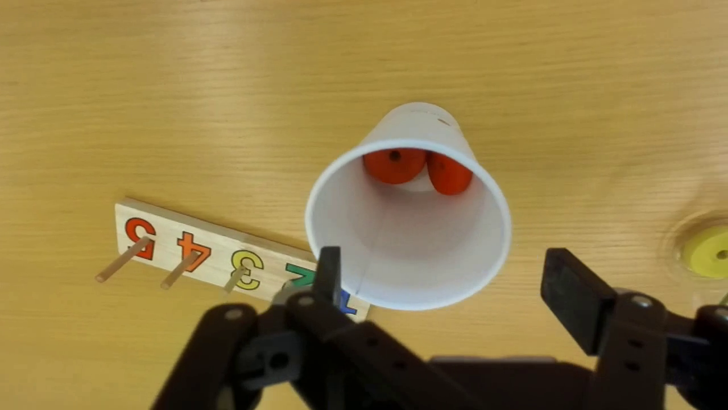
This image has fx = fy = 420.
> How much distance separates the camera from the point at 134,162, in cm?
32.0
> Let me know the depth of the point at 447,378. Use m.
0.079
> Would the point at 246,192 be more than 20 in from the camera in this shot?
no
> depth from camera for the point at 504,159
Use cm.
27.1
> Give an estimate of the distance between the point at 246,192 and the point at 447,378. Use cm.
26.4
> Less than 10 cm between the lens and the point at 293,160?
no
